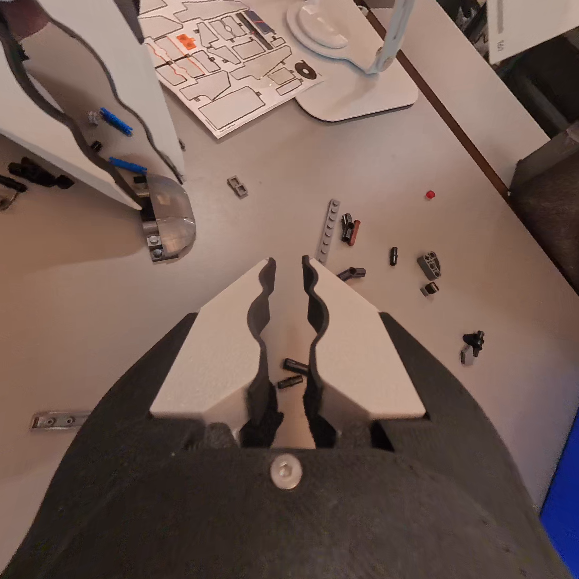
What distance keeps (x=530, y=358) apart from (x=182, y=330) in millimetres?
295

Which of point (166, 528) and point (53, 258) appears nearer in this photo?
point (166, 528)

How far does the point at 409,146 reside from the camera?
11.18 inches

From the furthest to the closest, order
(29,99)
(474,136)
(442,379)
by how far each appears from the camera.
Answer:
1. (474,136)
2. (29,99)
3. (442,379)

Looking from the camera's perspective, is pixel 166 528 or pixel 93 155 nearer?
pixel 166 528

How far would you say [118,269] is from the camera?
0.548 ft

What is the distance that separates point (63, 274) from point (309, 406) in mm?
168

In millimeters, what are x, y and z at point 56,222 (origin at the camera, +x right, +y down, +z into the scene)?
(-144, -41, 165)

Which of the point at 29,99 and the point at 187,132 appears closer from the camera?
the point at 29,99

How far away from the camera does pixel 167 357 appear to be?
7.7cm

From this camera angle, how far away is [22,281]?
0.15m

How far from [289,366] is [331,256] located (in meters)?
0.09

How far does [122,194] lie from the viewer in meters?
0.15

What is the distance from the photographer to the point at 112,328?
156 millimetres

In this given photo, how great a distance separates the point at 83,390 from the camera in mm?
143

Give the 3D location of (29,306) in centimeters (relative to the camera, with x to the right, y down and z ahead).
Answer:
(-14.4, 0.9, 14.8)

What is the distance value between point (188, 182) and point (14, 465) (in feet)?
0.61

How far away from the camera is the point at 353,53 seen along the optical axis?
0.29 meters

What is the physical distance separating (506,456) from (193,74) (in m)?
0.30

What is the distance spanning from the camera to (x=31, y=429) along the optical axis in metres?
0.13

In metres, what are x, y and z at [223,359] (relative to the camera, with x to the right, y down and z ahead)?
(-0.019, 0.020, 0.077)

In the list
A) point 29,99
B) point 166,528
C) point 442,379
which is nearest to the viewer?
point 166,528

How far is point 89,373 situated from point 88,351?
0.01 m
